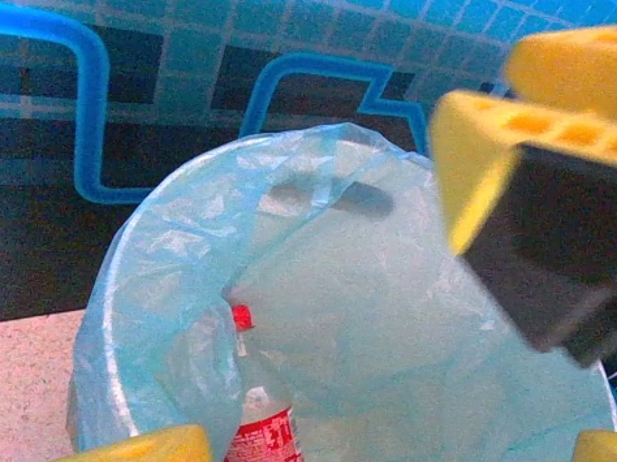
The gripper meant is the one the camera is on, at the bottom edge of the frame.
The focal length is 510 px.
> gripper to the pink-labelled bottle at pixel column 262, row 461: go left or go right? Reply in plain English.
Should be left.
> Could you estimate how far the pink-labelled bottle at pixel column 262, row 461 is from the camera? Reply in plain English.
I'd estimate 355 mm.
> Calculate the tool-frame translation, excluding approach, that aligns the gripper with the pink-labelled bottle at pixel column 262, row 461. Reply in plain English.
Move 90 mm left and 210 mm down.
